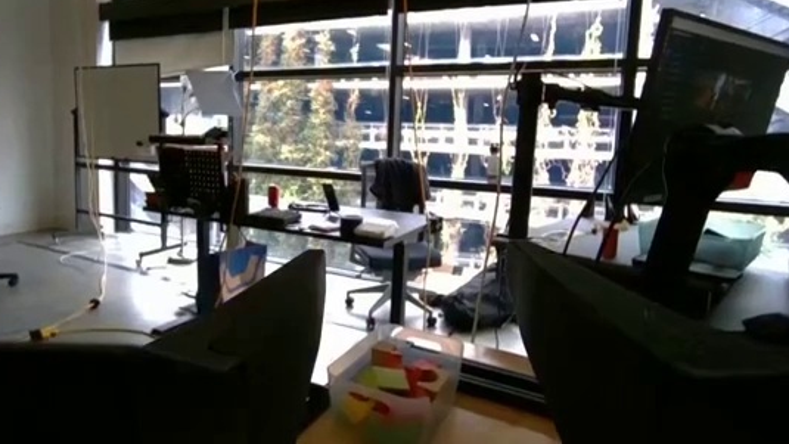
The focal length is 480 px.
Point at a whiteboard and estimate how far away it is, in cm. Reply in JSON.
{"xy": [117, 89], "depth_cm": 373.8}
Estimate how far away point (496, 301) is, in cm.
299.4
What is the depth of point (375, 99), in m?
3.598
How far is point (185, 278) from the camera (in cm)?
391.9
